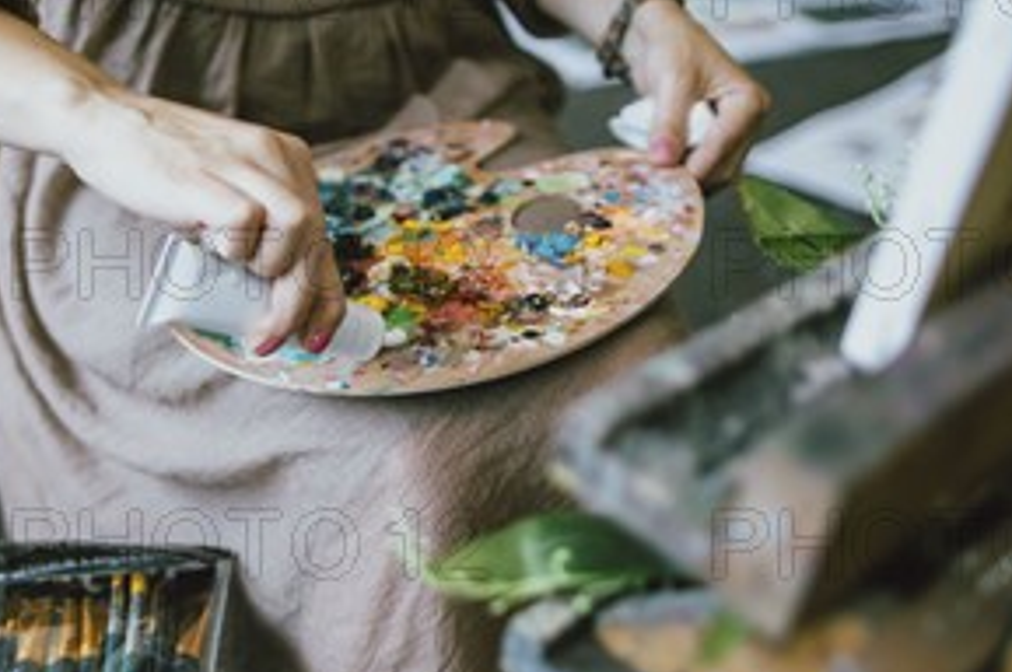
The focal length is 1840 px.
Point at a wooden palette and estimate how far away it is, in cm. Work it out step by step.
Position in the image: (481, 257)
Opposite edges: (180, 334), (698, 201)
Size in pixels = sqrt((698 - 180)**2 + (334 - 201)**2) = 535 px
Actual size ~ 33.0 cm
Depth = focal length * actual size / size in pixels = 1840 * 33.0 / 535 = 113.5 cm
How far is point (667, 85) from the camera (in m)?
1.258
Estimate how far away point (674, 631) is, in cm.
75.4
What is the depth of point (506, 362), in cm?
104.2
